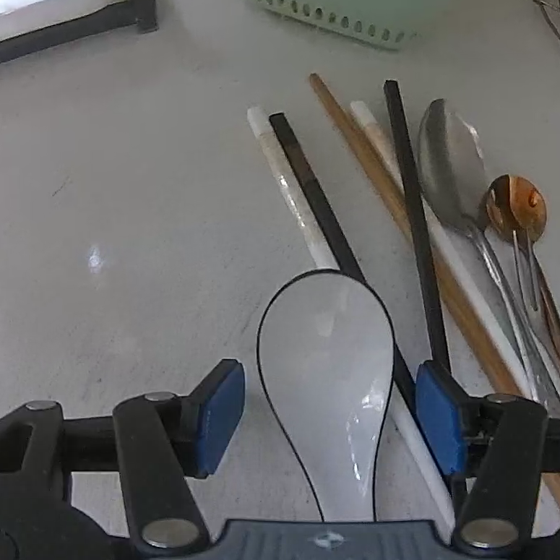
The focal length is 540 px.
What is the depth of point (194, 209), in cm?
20.4
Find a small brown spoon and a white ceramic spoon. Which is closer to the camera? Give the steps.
Small brown spoon: at (517, 209), depth ≈ 21.5 cm
White ceramic spoon: at (324, 357), depth ≈ 16.5 cm
Compare the depths: 16.5 < 21.5
Answer: white ceramic spoon
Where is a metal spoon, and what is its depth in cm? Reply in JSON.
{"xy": [449, 162], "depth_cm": 21.2}
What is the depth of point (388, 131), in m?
0.239
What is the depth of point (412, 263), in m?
0.207
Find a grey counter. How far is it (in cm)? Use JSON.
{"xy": [42, 241], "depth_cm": 18.7}
